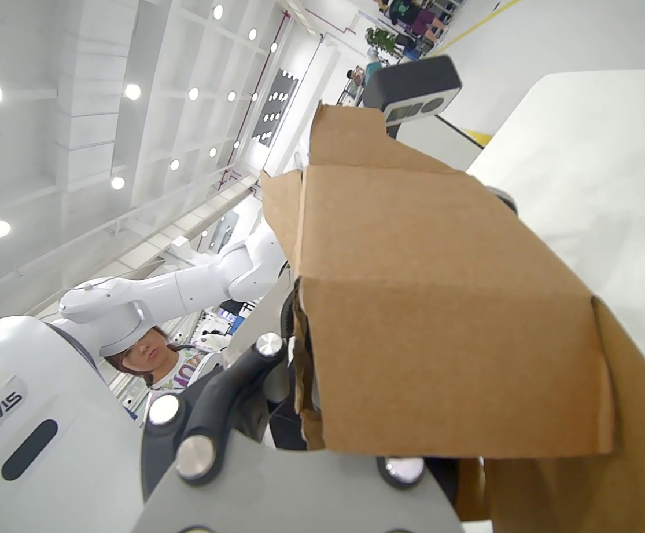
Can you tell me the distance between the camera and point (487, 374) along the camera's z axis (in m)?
0.063

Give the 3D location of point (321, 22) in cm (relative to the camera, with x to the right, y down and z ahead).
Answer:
(-1.1, -495.6, 530.2)

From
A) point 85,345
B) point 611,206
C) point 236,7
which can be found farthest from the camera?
point 236,7

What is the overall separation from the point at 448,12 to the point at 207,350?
4701 millimetres

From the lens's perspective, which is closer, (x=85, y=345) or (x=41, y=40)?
(x=85, y=345)

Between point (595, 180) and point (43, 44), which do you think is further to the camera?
point (43, 44)

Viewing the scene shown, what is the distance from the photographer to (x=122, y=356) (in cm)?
79.7

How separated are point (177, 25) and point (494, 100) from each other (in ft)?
15.576

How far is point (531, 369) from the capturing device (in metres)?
0.063

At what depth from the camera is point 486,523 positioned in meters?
0.214

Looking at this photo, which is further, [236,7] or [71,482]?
[236,7]

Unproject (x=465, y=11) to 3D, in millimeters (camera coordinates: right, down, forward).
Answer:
(1687, -2984, 3005)

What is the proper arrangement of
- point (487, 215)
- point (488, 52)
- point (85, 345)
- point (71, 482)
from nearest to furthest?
point (487, 215) < point (71, 482) < point (85, 345) < point (488, 52)

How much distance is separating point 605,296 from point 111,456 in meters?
0.578

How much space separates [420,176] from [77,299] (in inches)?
22.75

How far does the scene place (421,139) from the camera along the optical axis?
1.282m

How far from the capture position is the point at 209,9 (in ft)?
13.348

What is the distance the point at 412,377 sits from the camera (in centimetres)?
6.1

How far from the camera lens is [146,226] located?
17.828ft

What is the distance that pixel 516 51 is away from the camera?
166.6cm

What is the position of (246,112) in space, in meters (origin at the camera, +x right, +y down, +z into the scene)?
(-1.847, -3.749, 6.504)

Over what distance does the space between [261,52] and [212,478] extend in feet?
25.068

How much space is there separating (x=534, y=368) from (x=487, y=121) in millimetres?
2071
